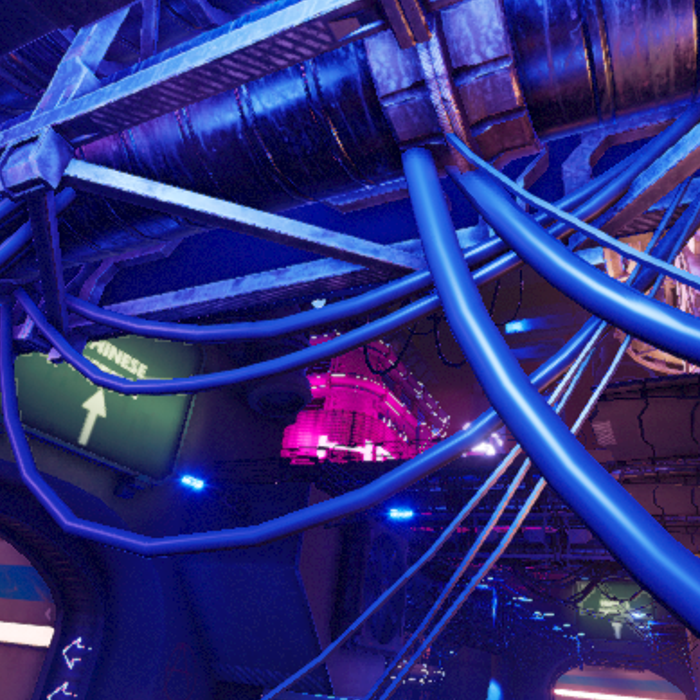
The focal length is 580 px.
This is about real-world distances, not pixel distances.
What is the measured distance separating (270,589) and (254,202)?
1795 cm

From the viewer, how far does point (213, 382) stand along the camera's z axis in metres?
4.04

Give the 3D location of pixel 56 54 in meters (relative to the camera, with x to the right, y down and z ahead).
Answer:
(-3.13, -3.17, 6.11)

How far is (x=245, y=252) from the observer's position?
6.08 meters

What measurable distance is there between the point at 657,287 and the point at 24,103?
24.0 feet

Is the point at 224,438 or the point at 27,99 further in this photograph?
the point at 224,438

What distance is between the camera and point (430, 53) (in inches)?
114

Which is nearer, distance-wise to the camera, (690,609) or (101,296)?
(690,609)

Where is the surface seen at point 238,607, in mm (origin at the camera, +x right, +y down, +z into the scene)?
(-3797, 8782, 20495)

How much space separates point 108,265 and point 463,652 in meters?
66.1

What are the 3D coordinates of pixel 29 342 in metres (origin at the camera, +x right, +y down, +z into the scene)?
(-3.35, -0.10, 6.17)

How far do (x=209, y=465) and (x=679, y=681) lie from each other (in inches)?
2126

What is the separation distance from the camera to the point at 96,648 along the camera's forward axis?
68.8 ft

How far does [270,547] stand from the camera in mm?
19636

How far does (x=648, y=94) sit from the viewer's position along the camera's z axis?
3.00 metres

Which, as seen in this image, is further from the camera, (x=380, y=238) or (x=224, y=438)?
(x=224, y=438)

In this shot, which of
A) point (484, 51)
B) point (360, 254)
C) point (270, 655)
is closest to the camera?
point (484, 51)

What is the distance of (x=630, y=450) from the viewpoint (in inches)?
484

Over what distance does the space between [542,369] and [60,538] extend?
2085 centimetres

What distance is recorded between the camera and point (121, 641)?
68.9 feet

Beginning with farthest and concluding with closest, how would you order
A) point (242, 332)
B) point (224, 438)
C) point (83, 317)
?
point (224, 438), point (83, 317), point (242, 332)

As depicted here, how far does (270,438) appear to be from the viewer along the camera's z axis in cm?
2691

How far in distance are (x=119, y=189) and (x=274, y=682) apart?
70.0 ft
